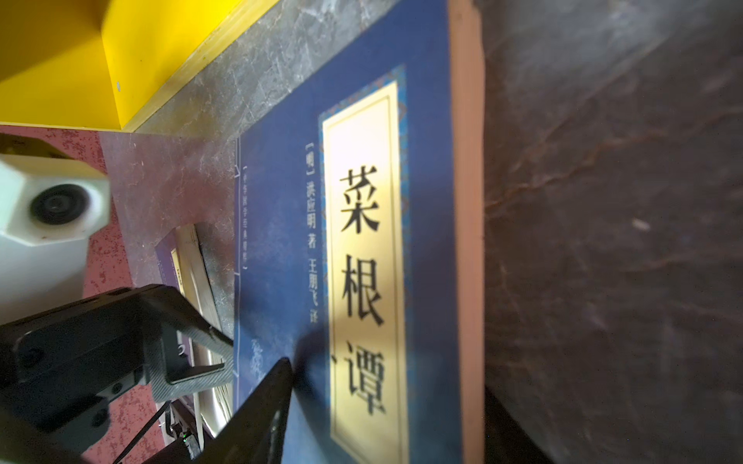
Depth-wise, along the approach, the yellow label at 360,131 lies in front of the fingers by 9 mm.
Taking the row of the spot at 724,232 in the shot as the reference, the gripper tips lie below it.
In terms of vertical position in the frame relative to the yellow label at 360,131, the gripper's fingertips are further down.
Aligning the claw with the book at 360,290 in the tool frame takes 1 mm to the left and 42 mm up.
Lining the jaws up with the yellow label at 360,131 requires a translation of 1 mm to the left and 78 mm up.
